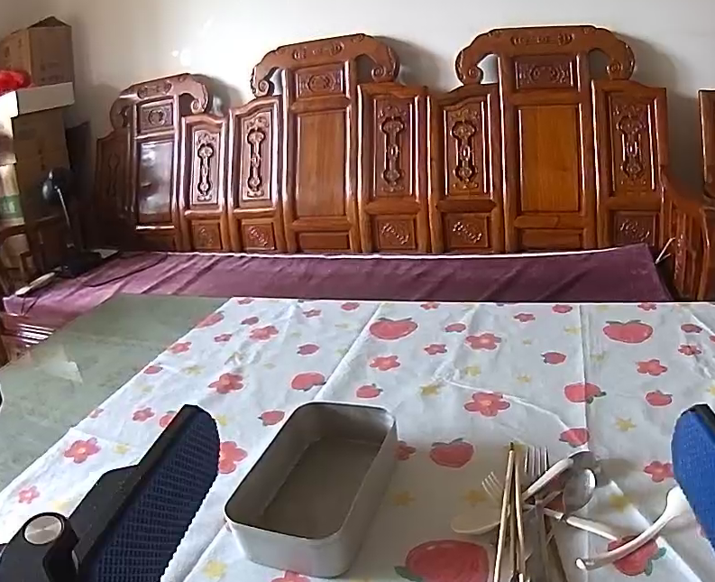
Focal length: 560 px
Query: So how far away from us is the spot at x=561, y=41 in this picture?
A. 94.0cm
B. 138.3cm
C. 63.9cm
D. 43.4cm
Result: B
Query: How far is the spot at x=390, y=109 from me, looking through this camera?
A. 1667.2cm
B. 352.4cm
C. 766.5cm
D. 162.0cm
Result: D
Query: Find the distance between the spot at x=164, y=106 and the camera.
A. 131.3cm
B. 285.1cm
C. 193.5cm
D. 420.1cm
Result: C
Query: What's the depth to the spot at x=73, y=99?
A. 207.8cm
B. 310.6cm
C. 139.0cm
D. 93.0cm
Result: A
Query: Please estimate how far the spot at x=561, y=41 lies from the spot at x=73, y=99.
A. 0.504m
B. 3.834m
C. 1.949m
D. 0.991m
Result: C
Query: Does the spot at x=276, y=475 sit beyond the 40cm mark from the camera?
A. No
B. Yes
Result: B
